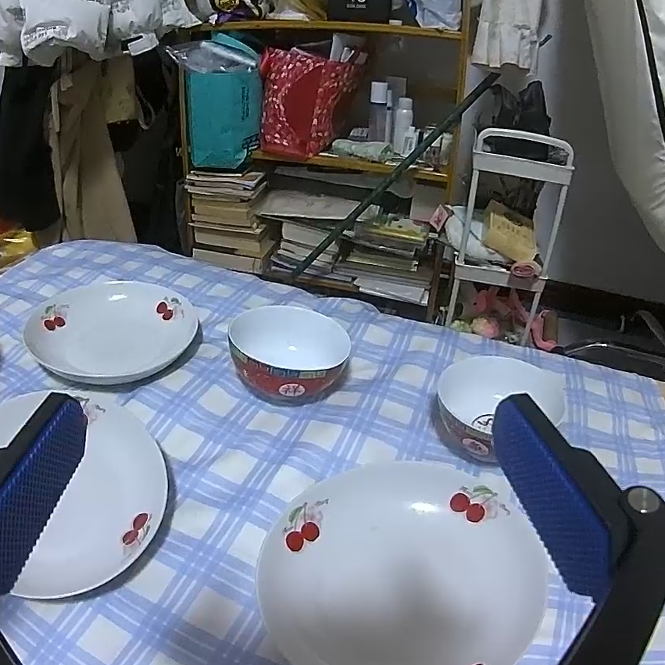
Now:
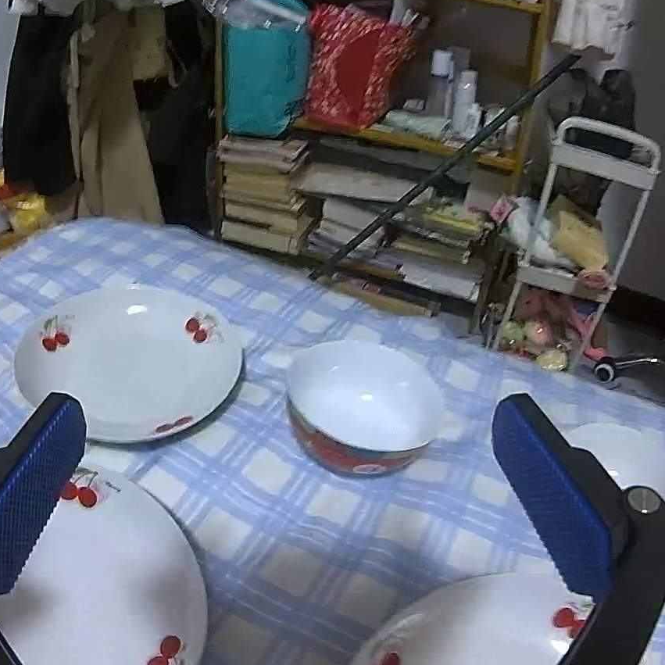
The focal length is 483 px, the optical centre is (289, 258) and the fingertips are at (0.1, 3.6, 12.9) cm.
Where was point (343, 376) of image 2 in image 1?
[271, 326]
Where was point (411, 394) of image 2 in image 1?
[326, 338]
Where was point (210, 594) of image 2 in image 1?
[172, 485]
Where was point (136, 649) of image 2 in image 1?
[115, 527]
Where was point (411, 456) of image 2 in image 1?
[326, 381]
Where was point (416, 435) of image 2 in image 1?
[327, 360]
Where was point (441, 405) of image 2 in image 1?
[355, 351]
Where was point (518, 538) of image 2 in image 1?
[420, 448]
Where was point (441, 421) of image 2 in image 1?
[357, 365]
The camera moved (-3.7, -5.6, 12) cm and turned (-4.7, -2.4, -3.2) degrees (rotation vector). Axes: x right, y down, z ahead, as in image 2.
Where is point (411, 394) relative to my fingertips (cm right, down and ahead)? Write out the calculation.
Same point in image 1: (326, 338)
Lens distortion: small
With the camera's turn undone = (326, 338) rotated by (4.7, 2.4, 3.2) degrees = (343, 300)
Parallax in y = 300 - 394 = -94 px
Pixels from centre = 300 - 258 = 42 px
Depth = (focal length * move down - pixels from centre * move ahead) / parallax = (483 * (-5.6) - 42 * 12) / (-94) = (-2704.8 - 504) / (-94) = -3208.8 / (-94) = 34.1 cm
Right of the camera ≈ 9.1 cm
Down from the camera ≈ 10.1 cm
Offset = (right, down, depth) - fingertips = (9.1, 10.1, 34.1) - (0.1, 3.6, 12.9) = (9.0, 6.5, 21.2) cm
Between the fingers? no
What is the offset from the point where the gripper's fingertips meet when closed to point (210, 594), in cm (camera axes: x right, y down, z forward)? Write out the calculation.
Same point in image 1: (172, 485)
Lens distortion: too large to triangulate
Depth by eye ≈ 22.8 cm
Right of the camera ≈ -4.6 cm
Down from the camera ≈ 19.5 cm
Offset = (right, down, depth) - fingertips = (-4.6, 19.5, 22.8) - (0.1, 3.6, 12.9) = (-4.7, 15.9, 9.9) cm
Between the fingers? no
